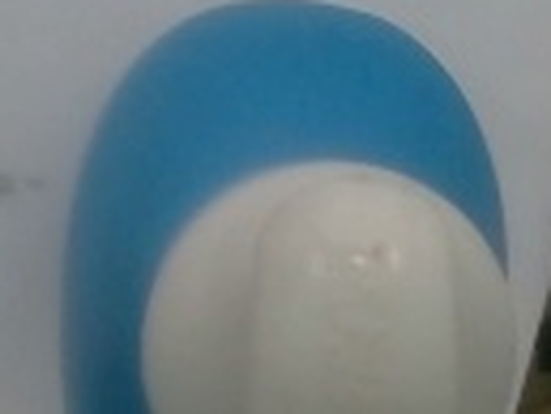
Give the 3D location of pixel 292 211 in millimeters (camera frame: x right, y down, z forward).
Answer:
(1, 0, 72)

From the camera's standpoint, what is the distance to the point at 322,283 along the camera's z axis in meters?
0.070

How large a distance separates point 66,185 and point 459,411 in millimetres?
201

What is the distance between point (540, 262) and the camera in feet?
0.915

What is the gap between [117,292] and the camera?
9.5 centimetres

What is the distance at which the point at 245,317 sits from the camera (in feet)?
0.237

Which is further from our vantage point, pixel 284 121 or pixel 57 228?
pixel 57 228

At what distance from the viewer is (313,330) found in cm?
7.1

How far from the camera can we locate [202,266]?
0.253ft

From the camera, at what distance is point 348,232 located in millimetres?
71

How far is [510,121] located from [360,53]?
0.178 metres

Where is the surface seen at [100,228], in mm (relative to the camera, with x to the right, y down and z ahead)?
(-20, 2, 103)

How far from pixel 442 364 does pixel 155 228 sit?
0.105ft

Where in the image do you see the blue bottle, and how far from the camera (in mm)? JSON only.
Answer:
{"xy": [279, 322], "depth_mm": 71}

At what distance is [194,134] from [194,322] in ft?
0.086

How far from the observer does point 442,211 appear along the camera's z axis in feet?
0.245
